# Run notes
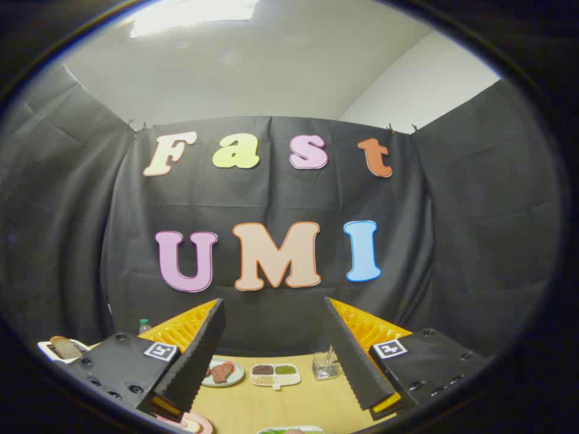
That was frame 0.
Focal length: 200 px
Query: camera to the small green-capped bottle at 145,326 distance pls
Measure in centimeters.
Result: 41.5
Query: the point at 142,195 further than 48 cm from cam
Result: yes
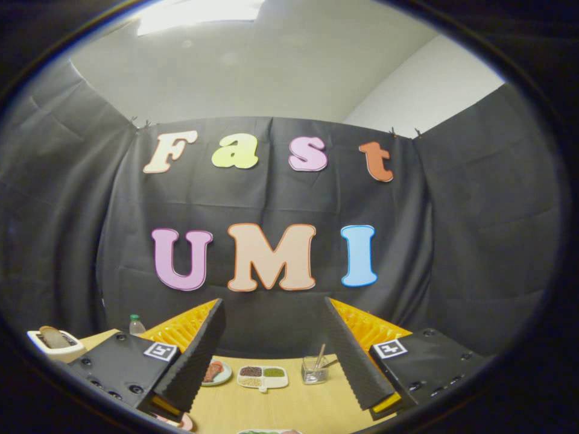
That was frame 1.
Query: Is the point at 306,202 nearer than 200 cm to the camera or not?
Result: yes
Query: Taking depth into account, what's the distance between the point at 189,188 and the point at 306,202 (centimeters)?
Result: 50.1
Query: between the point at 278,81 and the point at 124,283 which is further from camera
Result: point at 278,81
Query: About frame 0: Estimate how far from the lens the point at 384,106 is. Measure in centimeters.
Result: 122.6
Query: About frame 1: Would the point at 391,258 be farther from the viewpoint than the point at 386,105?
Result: no
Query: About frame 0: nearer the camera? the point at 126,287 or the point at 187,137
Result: point at 126,287
